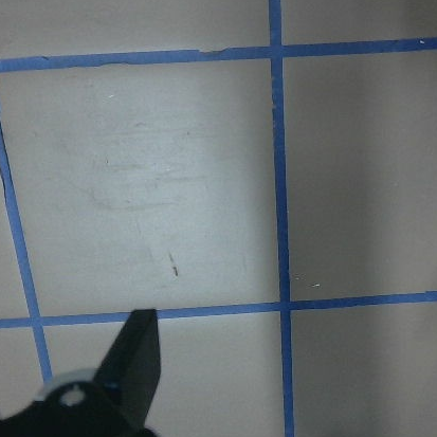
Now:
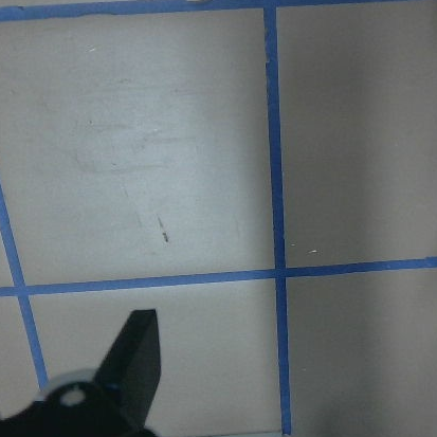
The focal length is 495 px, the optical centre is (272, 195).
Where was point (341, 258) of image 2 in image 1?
[343, 292]
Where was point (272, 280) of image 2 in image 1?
[277, 313]
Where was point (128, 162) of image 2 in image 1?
[142, 200]
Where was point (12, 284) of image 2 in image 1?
[27, 315]
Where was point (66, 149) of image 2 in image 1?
[83, 188]
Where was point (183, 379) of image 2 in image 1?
[190, 409]
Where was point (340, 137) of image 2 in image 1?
[342, 176]
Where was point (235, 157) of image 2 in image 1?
[243, 195]
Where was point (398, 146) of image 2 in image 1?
[397, 186]
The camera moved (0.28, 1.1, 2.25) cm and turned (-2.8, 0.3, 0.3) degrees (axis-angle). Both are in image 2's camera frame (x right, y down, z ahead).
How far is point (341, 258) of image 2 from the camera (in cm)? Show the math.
In image 1: (343, 292)
Lens distortion: small
Without the rotation = (343, 292) rotated by (2.8, -0.3, -0.3) degrees = (340, 267)
Parallax in y = 267 − 258 = 9 px, too small to triangulate
Depth ≈ 46.1 cm
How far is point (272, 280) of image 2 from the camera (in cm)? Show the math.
In image 1: (277, 313)
Lens distortion: small
Without the rotation = (277, 313) rotated by (2.8, -0.3, -0.3) degrees = (275, 288)
Parallax in y = 288 − 280 = 8 px, too small to triangulate
Depth ≈ 46.5 cm
